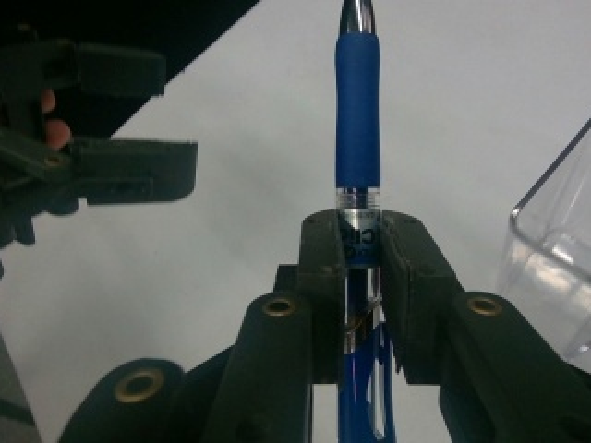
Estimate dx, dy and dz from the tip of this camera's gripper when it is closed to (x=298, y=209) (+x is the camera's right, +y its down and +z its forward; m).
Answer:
(-0.015, -0.015, 0.163)

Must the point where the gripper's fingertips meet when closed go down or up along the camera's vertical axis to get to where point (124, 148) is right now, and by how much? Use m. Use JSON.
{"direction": "up", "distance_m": 0.031}

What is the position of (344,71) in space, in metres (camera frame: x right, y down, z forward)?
(0.011, -0.033, 0.086)

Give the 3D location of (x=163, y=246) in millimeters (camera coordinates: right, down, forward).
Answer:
(-96, 18, 301)

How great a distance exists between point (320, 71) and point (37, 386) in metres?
0.308

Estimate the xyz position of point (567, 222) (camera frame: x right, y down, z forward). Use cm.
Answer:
(14.5, 0.1, 20.2)

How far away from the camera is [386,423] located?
92 millimetres

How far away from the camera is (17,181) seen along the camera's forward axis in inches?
5.09

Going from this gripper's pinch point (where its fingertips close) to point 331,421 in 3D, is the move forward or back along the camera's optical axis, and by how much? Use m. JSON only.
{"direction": "forward", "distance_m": 0.097}

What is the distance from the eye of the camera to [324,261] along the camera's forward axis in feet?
0.243

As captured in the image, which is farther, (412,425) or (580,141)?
(412,425)

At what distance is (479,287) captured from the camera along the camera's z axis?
21.0 centimetres

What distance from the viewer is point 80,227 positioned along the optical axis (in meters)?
0.341

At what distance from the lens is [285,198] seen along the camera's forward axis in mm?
283

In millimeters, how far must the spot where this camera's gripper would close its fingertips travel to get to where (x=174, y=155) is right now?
77

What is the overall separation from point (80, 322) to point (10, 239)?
0.192m

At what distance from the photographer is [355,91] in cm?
8.6

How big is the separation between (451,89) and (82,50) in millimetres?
223

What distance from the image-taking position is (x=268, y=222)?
0.278 metres

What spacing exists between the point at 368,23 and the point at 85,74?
170mm

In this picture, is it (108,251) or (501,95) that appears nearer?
(501,95)

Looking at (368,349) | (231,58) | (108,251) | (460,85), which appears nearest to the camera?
(368,349)

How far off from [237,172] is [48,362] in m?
0.187

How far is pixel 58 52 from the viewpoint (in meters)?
0.190

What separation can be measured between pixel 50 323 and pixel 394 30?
345mm

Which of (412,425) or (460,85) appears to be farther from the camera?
(460,85)

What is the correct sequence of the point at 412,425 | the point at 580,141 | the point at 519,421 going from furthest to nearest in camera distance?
the point at 412,425
the point at 580,141
the point at 519,421
